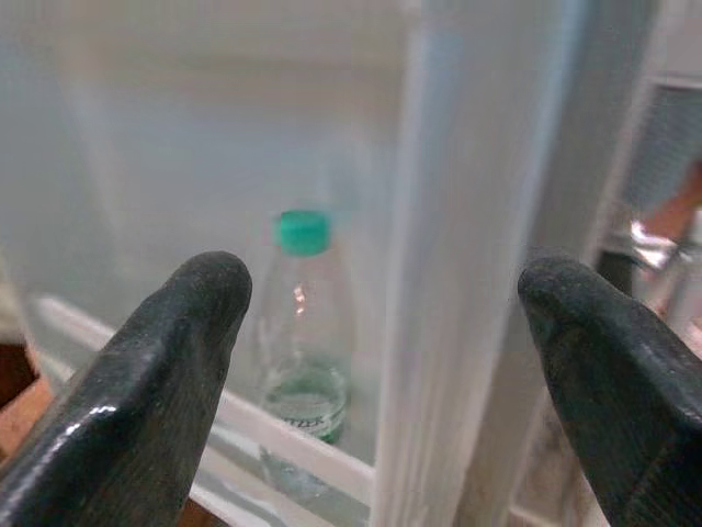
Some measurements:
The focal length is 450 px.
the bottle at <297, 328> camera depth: 11 in
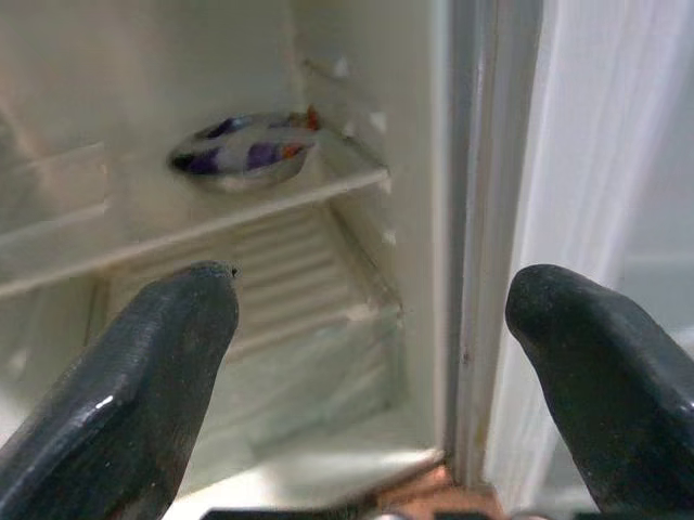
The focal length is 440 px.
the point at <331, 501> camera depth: 24 in
